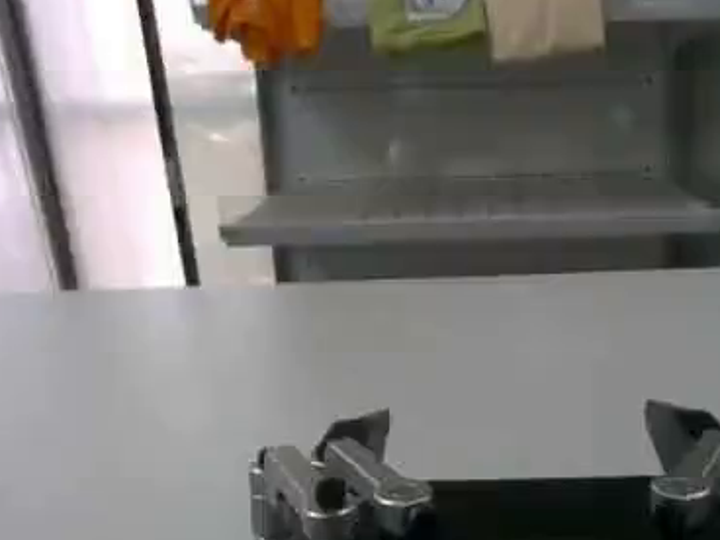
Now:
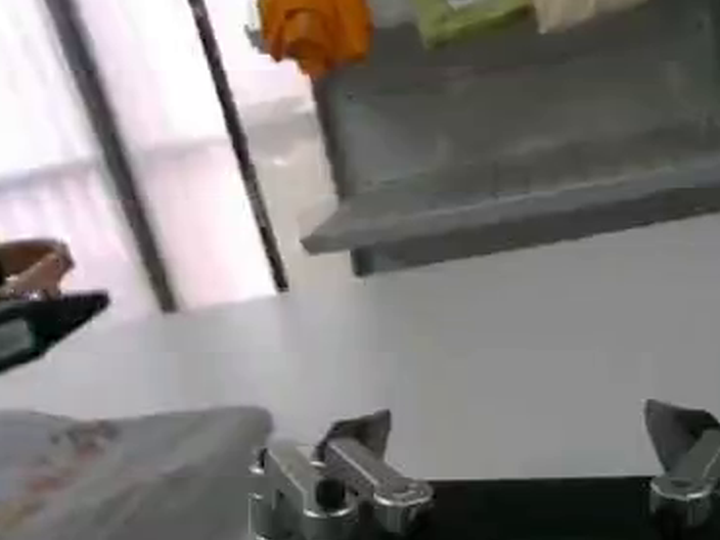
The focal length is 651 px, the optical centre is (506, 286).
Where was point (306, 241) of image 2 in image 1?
[224, 230]
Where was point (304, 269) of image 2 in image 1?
[221, 260]
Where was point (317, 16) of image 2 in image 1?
[268, 3]
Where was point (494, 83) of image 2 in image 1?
[443, 100]
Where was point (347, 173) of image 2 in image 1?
[279, 165]
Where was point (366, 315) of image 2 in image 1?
[262, 326]
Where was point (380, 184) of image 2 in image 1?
[313, 183]
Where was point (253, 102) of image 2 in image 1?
[192, 77]
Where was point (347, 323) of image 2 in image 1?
[239, 332]
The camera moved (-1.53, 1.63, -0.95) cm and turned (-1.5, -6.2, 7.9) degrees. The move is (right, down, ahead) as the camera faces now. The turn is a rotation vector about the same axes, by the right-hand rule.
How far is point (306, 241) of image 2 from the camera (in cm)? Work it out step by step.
In image 1: (224, 230)
Lens distortion: small
Corrected for the turn = (224, 230) rotated by (1.5, 6.2, -7.9) degrees = (298, 249)
Parallax in x = 298 - 306 = -8 px, too small to triangulate
Estimated depth ≈ 118.9 cm
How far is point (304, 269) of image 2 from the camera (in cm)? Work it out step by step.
In image 1: (221, 260)
Lens distortion: small
Corrected for the turn = (221, 260) rotated by (1.5, 6.2, -7.9) degrees = (299, 277)
Parallax in y = 277 - 269 = 8 px, too small to triangulate
Estimated depth ≈ 120.9 cm
